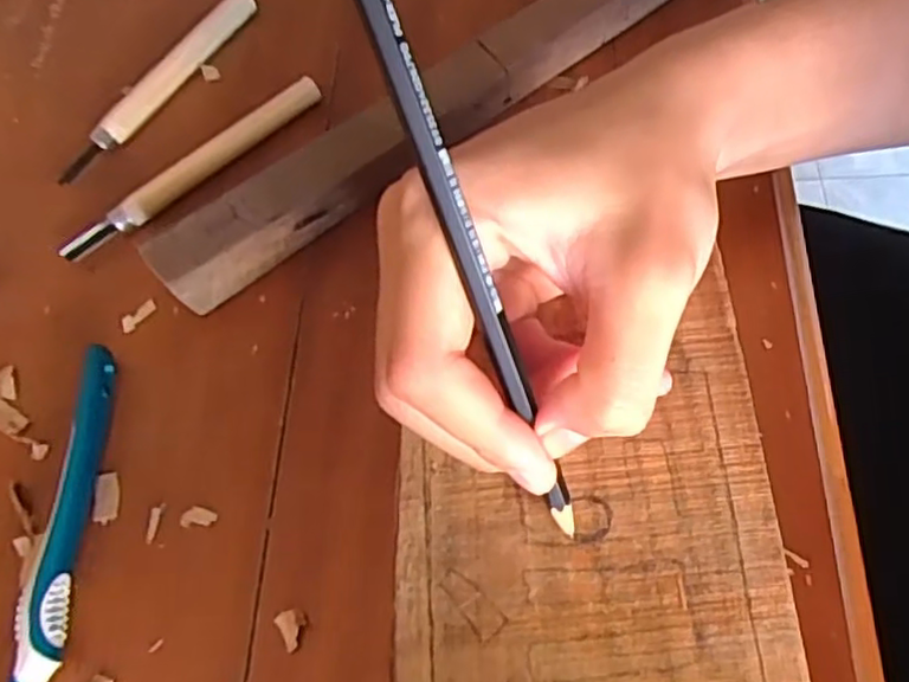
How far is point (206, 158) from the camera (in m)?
0.327
